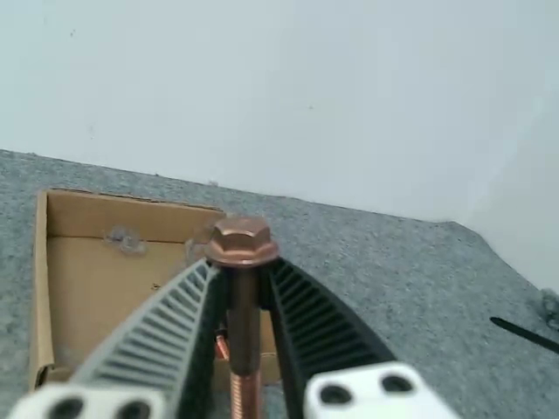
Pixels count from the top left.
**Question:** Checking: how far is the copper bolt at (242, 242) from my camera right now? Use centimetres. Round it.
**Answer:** About 12 centimetres.

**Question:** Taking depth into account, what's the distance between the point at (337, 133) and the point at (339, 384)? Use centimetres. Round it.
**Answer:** The distance is about 56 centimetres.

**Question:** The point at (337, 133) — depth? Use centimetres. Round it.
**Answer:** The depth is 61 centimetres.

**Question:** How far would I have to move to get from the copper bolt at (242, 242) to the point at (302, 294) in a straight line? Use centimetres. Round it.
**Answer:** Roughly 3 centimetres in a straight line.

